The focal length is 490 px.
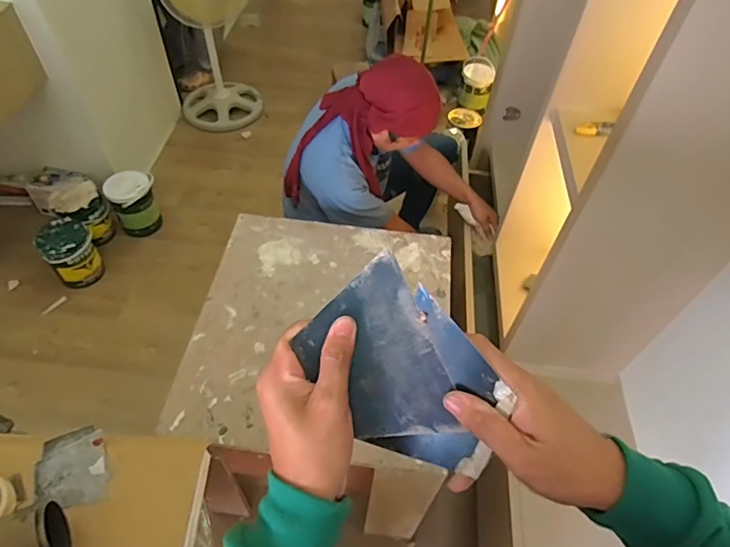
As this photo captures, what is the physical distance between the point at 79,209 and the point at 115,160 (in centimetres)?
27.6

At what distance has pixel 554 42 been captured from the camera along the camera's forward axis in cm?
133.5

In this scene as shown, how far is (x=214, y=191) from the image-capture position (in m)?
2.233

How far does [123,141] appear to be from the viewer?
6.725 ft

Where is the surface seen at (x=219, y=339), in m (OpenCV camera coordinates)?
(-0.317, 0.144, 1.075)

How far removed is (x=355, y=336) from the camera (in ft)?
1.191

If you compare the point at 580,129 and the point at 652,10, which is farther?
the point at 580,129

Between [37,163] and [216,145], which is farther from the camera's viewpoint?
[216,145]

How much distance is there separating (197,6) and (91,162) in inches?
32.88

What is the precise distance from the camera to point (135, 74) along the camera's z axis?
209.3 centimetres

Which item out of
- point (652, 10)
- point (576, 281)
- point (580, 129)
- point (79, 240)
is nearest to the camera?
point (652, 10)

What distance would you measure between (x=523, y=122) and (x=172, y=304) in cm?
137.9

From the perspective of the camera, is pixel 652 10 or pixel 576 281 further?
pixel 576 281

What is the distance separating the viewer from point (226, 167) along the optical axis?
7.480 feet

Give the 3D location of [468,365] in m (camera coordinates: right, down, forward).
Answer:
(0.074, 0.065, 0.350)

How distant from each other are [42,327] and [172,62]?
1.465 meters

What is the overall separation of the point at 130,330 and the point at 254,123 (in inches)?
50.55

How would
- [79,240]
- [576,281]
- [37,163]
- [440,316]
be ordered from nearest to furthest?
1. [440,316]
2. [576,281]
3. [79,240]
4. [37,163]

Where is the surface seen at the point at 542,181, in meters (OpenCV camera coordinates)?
(0.441, -0.228, 1.223)

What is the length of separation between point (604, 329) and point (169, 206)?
71.58 inches

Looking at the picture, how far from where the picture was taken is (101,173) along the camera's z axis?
212.9 centimetres

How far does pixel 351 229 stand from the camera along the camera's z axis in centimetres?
129.1

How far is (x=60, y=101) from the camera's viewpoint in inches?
72.12
